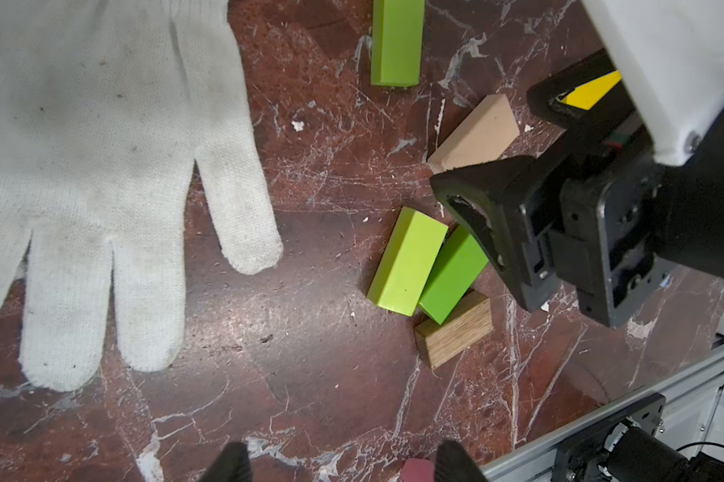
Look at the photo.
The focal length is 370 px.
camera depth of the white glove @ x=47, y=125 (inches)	5.5
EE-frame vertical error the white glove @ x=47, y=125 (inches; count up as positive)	2.6
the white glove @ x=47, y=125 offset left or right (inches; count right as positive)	-4.4
